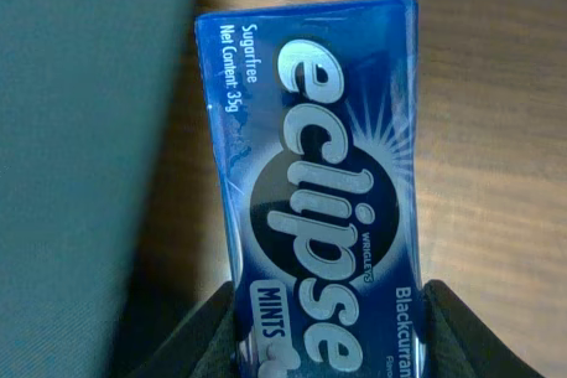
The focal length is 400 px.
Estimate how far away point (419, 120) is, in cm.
16.1
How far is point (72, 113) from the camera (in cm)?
12.5
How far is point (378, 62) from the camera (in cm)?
6.8
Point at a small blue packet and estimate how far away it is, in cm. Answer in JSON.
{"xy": [308, 66], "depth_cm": 6.9}
